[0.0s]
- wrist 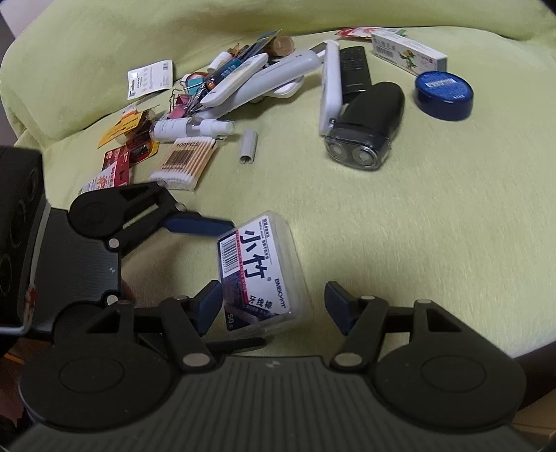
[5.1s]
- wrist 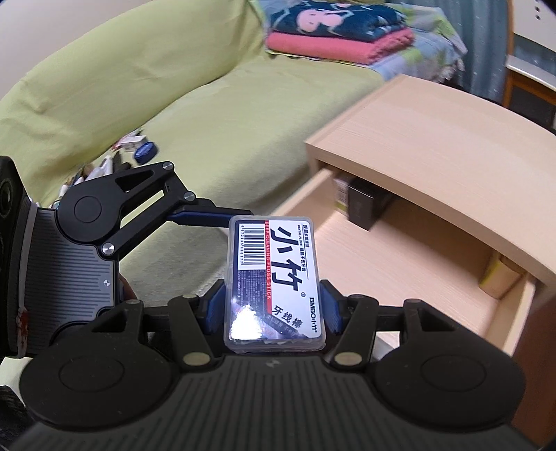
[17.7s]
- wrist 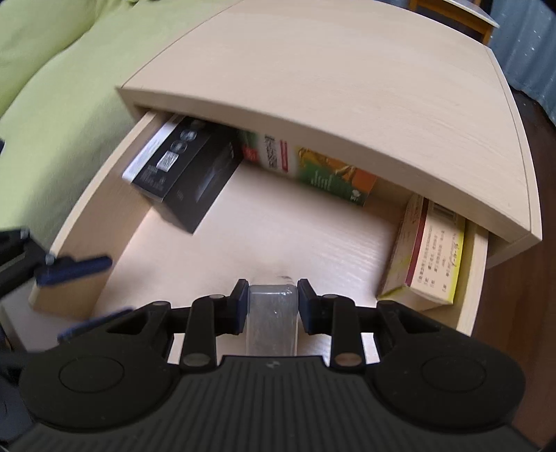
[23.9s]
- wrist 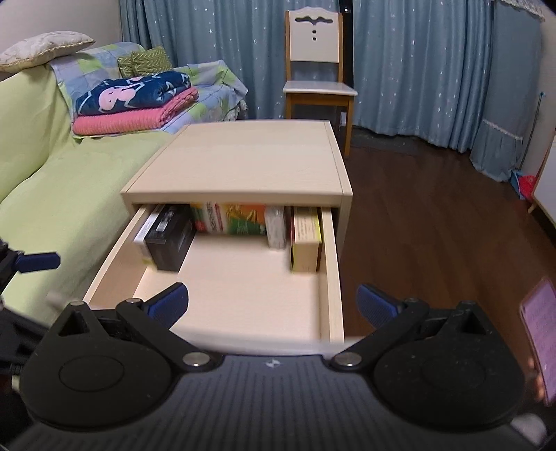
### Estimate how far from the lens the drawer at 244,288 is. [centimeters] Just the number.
39.8

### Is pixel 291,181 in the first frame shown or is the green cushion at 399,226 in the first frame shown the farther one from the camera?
pixel 291,181 in the first frame shown

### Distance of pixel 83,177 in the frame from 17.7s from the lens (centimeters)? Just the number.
34.3

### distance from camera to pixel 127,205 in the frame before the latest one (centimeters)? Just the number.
24.4

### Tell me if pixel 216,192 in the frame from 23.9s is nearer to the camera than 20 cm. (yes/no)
No

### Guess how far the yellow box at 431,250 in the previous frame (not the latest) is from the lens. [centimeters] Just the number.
16.2

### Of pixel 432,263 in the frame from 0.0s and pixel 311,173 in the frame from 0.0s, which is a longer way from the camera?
pixel 311,173 in the frame from 0.0s

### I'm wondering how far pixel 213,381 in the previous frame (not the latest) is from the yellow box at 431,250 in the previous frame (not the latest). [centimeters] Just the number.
17.2

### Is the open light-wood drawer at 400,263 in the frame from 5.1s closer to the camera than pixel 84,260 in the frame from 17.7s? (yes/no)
No

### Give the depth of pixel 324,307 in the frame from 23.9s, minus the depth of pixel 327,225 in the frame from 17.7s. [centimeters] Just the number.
4.5

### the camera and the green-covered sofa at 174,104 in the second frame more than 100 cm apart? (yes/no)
No

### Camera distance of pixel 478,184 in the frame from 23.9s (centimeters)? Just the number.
125.3

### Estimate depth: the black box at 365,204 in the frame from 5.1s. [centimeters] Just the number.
34.5

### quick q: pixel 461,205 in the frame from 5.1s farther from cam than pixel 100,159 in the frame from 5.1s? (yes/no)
No

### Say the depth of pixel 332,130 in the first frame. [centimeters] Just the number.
20.4

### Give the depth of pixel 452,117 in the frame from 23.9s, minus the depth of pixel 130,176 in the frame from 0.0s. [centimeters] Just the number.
109.3

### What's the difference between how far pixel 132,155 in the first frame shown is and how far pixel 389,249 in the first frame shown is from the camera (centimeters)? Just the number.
15.4

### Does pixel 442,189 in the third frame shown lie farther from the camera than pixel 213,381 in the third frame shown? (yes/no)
Yes

